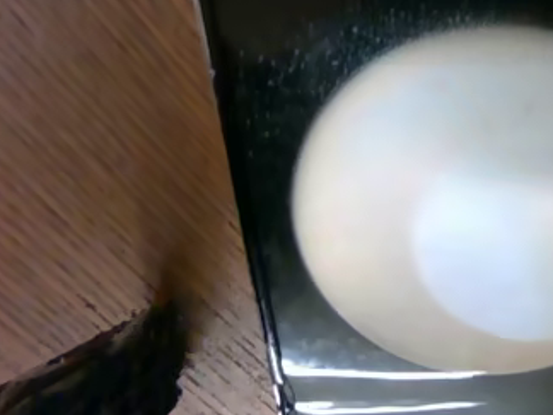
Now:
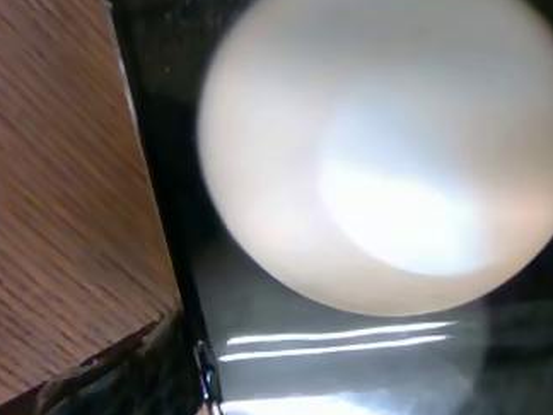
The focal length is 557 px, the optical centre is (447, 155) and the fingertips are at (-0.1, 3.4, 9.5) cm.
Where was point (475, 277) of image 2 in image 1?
out of view
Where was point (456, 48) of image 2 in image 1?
out of view
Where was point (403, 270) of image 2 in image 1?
[484, 332]
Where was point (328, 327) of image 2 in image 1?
[403, 377]
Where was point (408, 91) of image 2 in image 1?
[512, 165]
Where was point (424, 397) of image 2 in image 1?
out of view
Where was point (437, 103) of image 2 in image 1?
[542, 179]
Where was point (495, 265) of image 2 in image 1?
out of view
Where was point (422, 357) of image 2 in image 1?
[495, 412]
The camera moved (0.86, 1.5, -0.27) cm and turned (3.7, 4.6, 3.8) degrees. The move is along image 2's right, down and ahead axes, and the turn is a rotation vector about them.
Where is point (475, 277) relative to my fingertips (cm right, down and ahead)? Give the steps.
Match in image 1: out of view, so can't triangulate
Estimated depth ≈ 8.8 cm
Right of the camera = (x - centre x) × depth / focal length = (475 - 447) × 8.8 / 557 = 0.4 cm
Down from the camera = (y - centre y) × depth / focal length = (277 - 155) × 8.8 / 557 = 1.9 cm
Offset = (right, down, depth) - fingertips = (0.4, 1.9, 8.8) - (-0.1, 3.4, 9.5) = (0.5, -1.5, -0.7) cm
Would the fingertips close on that exact spot? maybe
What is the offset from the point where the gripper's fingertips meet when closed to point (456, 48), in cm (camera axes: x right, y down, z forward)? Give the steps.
Match in image 1: out of view, so can't triangulate
Estimated depth ≈ 7.7 cm
Right of the camera = (x - centre x) × depth / focal length = (456 - 447) × 7.7 / 557 = 0.1 cm
Down from the camera = (y - centre y) × depth / focal length = (48 - 155) × 7.7 / 557 = -1.5 cm
Offset = (right, down, depth) - fingertips = (0.1, -1.5, 7.7) - (-0.1, 3.4, 9.5) = (0.2, -4.9, -1.8) cm
Would the fingertips close on that exact spot? no
